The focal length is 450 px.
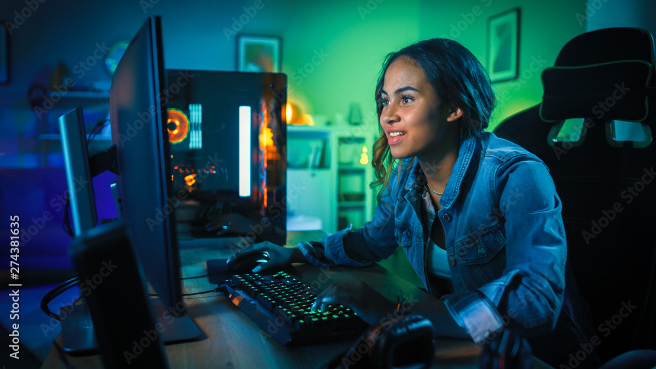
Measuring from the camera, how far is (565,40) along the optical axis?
8.68ft

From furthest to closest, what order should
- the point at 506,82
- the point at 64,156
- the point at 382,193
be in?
1. the point at 506,82
2. the point at 382,193
3. the point at 64,156

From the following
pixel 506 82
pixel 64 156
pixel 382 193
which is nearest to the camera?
pixel 64 156

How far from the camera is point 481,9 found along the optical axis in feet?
11.5

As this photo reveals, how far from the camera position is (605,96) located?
105 cm

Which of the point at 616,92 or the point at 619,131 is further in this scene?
the point at 619,131

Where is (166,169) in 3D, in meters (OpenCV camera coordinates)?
(-0.19, -0.02, 0.53)

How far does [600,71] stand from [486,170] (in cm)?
38

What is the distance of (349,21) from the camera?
166 inches

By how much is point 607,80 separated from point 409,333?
2.93ft

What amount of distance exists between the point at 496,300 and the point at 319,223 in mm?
3176

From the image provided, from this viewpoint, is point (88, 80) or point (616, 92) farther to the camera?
point (88, 80)

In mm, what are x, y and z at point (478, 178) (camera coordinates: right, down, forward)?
(340, -13, 1008)

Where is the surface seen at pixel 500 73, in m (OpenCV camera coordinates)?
(1.25, -0.81, 3.23)

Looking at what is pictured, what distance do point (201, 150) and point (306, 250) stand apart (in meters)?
0.46

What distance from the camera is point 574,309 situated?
38.9 inches

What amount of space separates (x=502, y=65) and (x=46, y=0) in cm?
359

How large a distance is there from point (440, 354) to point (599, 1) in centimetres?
242

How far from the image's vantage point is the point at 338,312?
72cm

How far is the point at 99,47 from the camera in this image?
367 centimetres

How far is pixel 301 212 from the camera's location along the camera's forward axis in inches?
153

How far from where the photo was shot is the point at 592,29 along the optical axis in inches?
91.7

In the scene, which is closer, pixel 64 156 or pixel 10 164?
pixel 64 156
